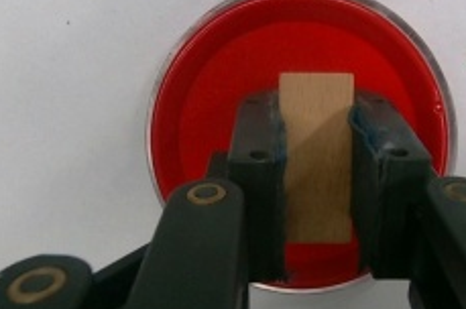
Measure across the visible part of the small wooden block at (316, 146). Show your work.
Actual size ≈ 3.8 cm
Endpoints: (316, 74), (316, 240)
Size in pixels = 240 − 74 = 166 px
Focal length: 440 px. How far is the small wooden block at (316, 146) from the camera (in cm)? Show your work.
Depth = focal length × actual size / size in pixels = 440 × 3.8 / 166 = 10.1 cm
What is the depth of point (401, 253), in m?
0.084
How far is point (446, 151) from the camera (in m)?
0.106
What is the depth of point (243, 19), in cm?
11.0
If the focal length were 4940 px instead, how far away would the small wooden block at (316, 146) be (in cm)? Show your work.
Depth = focal length × actual size / size in pixels = 4940 × 3.8 / 166 = 113.1 cm
